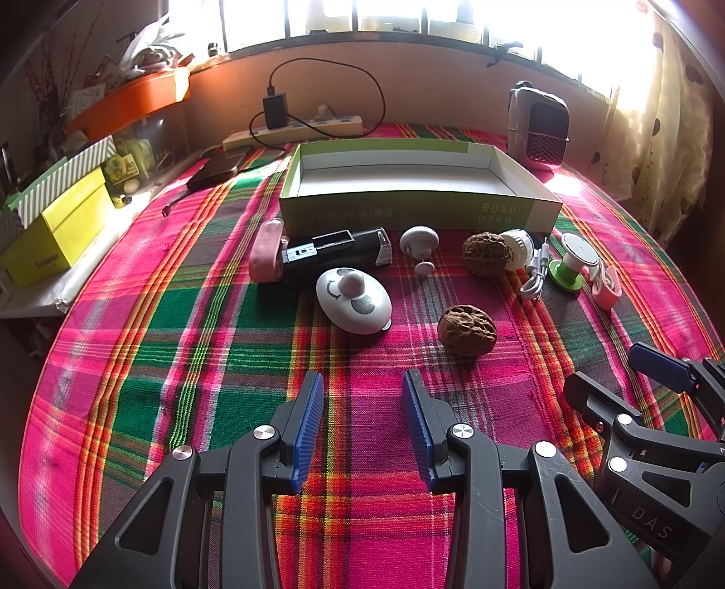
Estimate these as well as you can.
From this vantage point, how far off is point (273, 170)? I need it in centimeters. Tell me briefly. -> About 31.4 centimetres from the camera.
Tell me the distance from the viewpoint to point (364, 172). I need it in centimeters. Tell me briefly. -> About 28.5 centimetres.
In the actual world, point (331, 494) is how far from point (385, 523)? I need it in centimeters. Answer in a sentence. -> It comes to 2.5 centimetres.
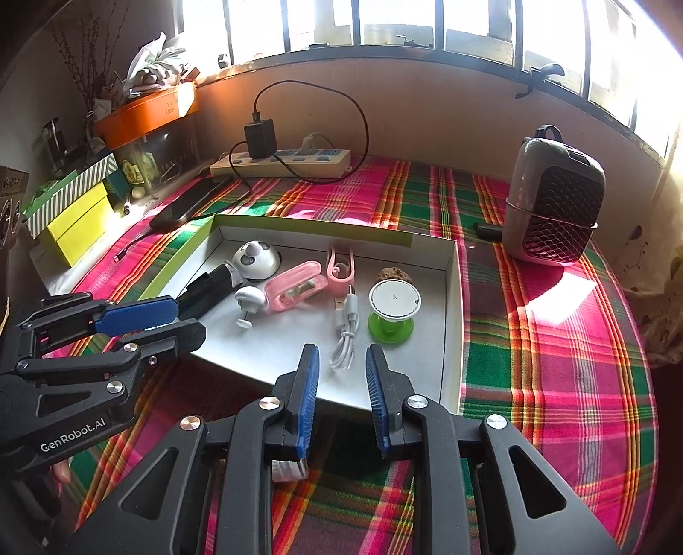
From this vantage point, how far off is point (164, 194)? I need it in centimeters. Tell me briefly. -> About 43.0 centimetres from the camera.
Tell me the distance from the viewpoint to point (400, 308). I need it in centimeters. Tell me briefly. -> About 16.1 centimetres.
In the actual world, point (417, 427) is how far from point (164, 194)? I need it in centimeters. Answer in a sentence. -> It comes to 57.5 centimetres.
